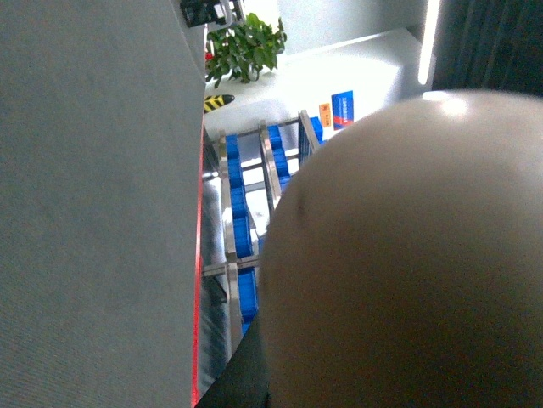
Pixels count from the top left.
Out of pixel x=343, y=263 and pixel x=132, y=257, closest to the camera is pixel x=343, y=263.
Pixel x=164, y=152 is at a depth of 26.2 inches.
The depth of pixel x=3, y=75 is 11.8 inches.
